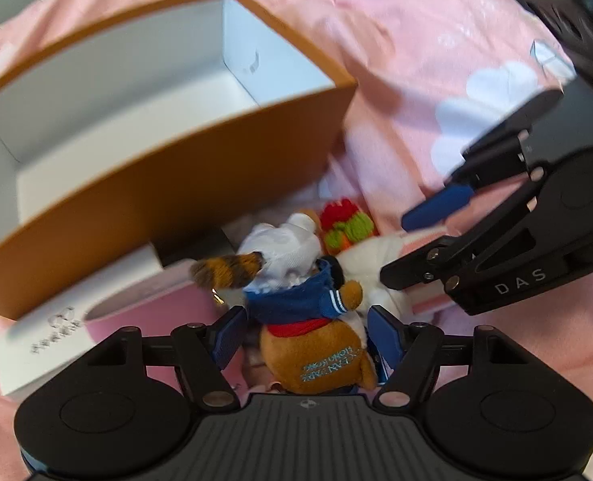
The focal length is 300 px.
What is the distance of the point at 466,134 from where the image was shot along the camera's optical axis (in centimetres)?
18.9

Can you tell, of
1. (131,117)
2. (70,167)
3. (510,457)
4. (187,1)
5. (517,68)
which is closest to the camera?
(510,457)

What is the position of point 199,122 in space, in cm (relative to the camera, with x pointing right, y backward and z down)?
(-9.1, -25.5, -11.0)

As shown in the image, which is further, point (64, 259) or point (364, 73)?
point (364, 73)

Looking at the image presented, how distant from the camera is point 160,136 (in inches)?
9.63

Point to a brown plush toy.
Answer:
[318,358]

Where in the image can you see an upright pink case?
(154, 305)

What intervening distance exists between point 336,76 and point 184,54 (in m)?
0.170

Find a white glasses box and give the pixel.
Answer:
(45, 341)

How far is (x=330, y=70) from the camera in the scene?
0.569 feet

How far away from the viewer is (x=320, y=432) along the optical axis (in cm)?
5.0

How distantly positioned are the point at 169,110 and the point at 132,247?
0.159 meters

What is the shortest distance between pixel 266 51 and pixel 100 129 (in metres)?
0.177

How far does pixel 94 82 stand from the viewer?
7.39 inches

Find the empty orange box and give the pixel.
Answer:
(166, 181)

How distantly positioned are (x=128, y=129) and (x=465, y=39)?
321 millimetres

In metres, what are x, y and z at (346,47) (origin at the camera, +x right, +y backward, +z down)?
(0.038, -0.198, -0.153)

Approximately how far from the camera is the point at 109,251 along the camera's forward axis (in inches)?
6.22

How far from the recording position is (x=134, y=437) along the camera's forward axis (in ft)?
0.141

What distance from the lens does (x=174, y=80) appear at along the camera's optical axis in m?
0.259
